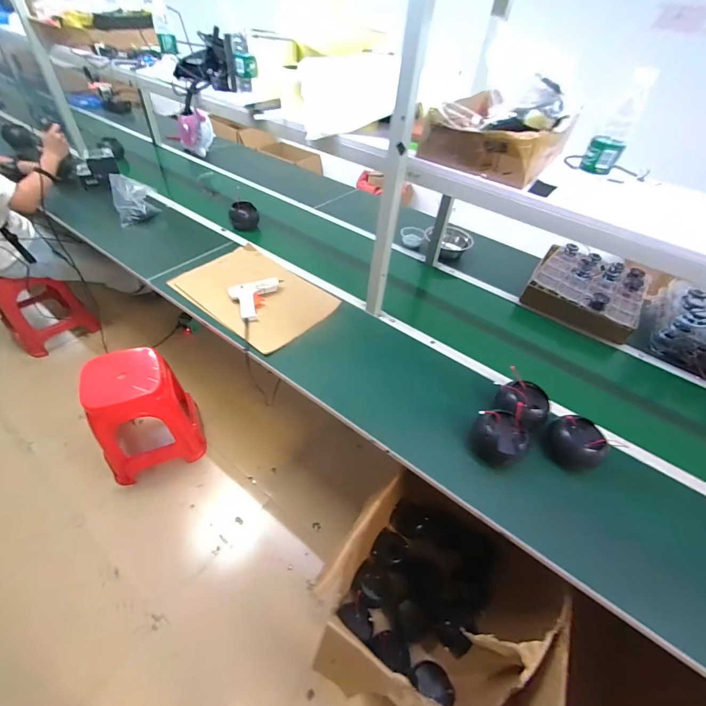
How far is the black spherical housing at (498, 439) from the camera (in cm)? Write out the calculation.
Edges: (467, 439), (530, 439)
Real size ≈ 15.6 cm
Apparent size = 530 − 467 = 63 px
Focal length ≈ 350 px
Distance from the camera = focal length × real size ÷ apparent size = 350 × 15.6 ÷ 63 = 86.7 cm
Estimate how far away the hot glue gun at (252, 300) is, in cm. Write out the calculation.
Edges: (228, 288), (280, 288)
Real size ≈ 17.9 cm
Apparent size = 280 − 228 = 52 px
Distance from the camera = focal length × real size ÷ apparent size = 350 × 17.9 ÷ 52 = 120.5 cm
